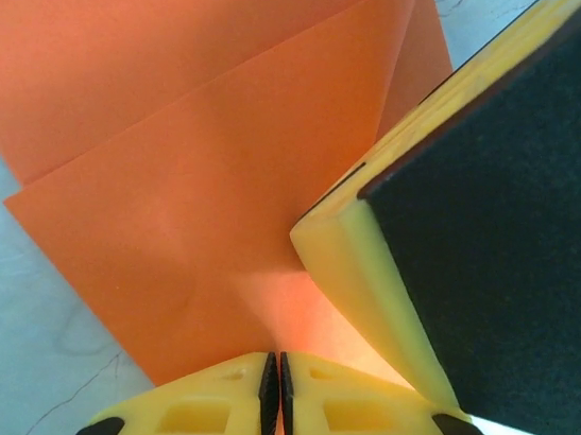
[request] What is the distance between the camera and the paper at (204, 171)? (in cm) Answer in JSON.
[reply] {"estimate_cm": 7.9}
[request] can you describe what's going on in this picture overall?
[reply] a closed yellow gripper with black tips is pointing at some overlapping orange paper on a pale, veined surface. on the right, a yellowish block with a dark, felt-like face is partly in view, sitting over the paper.
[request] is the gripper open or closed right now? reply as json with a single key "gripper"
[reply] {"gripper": "closed"}
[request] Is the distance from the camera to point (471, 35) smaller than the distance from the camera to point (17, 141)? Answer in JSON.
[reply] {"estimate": false}
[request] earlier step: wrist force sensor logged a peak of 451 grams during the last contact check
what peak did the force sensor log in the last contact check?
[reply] 451 grams
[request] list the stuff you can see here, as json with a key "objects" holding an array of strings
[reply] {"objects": ["orange paper", "yellowish block with a dark face", "yellow gripper fingers with black tips", "pale veined surface"]}
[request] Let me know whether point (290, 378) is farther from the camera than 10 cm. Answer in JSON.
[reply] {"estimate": false}
